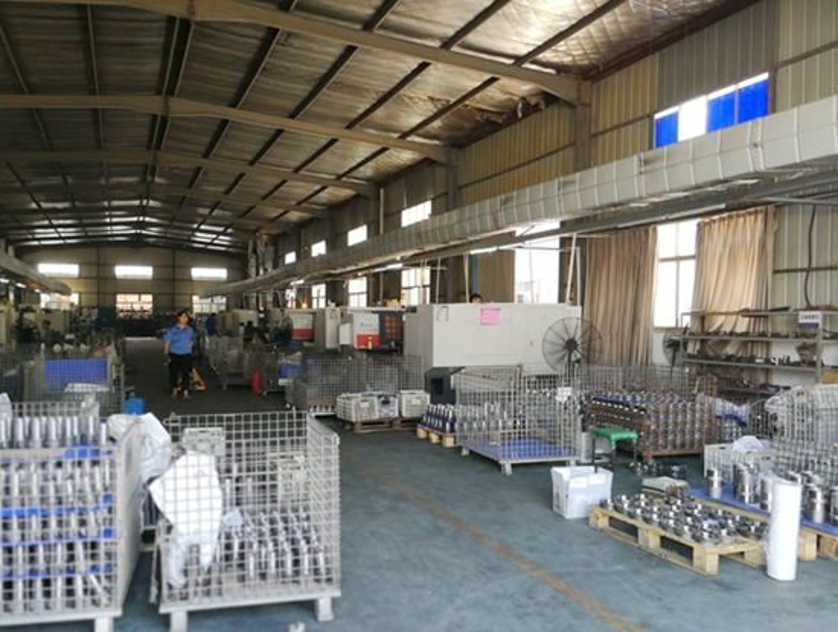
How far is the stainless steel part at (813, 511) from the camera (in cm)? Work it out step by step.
Opposite edges: (816, 499), (816, 524)
Actual size ≈ 15.1 cm
Size in the image = 524 − 499 = 25 px
Focal length ≈ 660 px
Depth = focal length × actual size / size in the image = 660 × 15.1 / 25 = 398.6 cm
